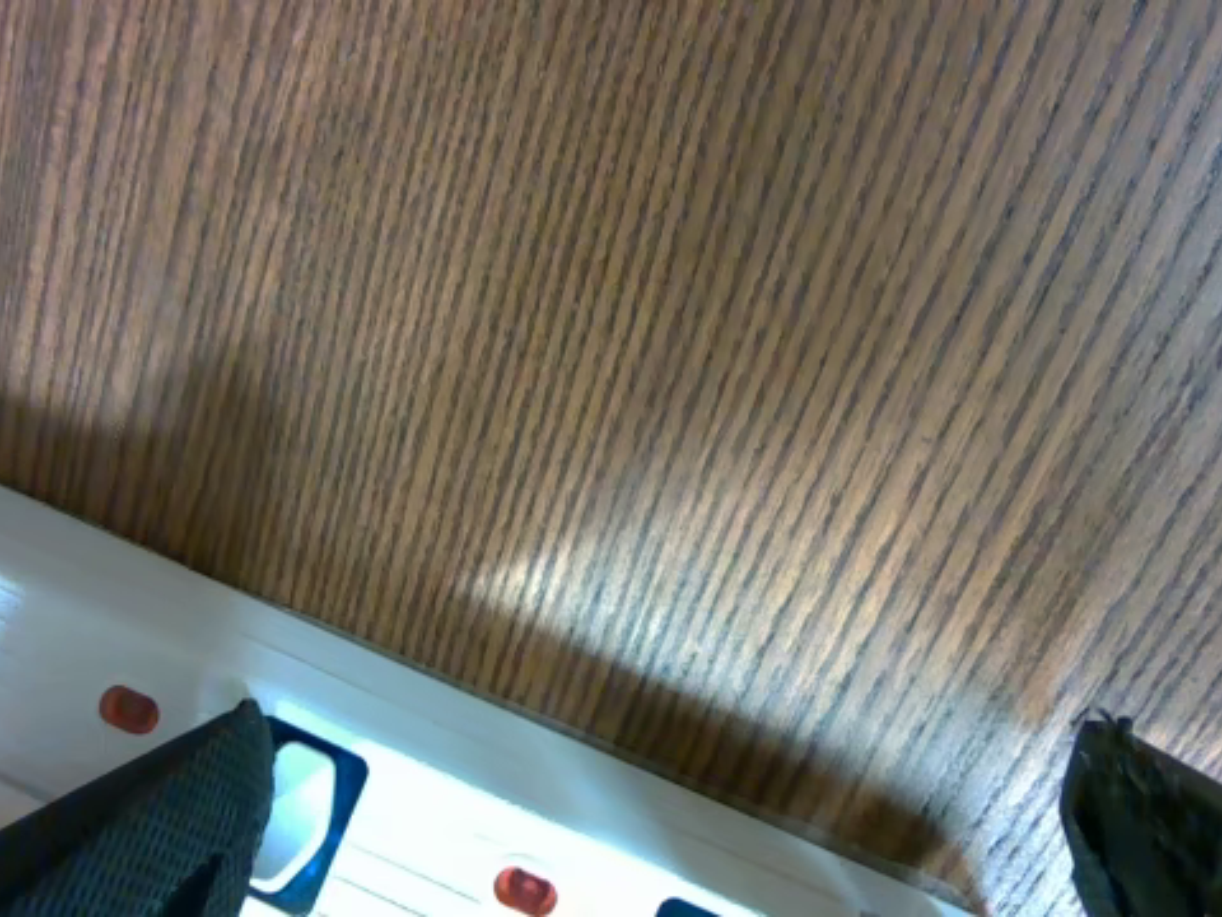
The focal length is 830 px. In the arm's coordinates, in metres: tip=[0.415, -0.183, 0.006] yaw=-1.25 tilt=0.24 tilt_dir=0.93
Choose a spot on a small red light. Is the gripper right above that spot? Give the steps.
Small red light: pixel (131, 711)
Going straight down, the gripper lands at: (688, 681)
Offset right in the image ~ -0.066 m
Offset up in the image ~ 0.001 m
Image right, in the arm's axes = (cos(yaw), sin(yaw)) = (cos(-1.25), sin(-1.25)) = (0.315, -0.949)
Image up, in the arm's axes = (-sin(yaw), cos(yaw)) = (0.949, 0.315)
Move = offset right * image right + offset up * image up = -0.066 * (0.315, -0.949) + 0.001 * (0.949, 0.315) = (-0.020, 0.063) m
New position = tip + move = (0.415, -0.183) + (-0.020, 0.063) = (0.395, -0.120) m
Distance to move = sqrt((-0.020)**2 + 0.063**2) = 0.066 m
Lined up (within 0.02 m)? 0.066 >= 0.02, so no
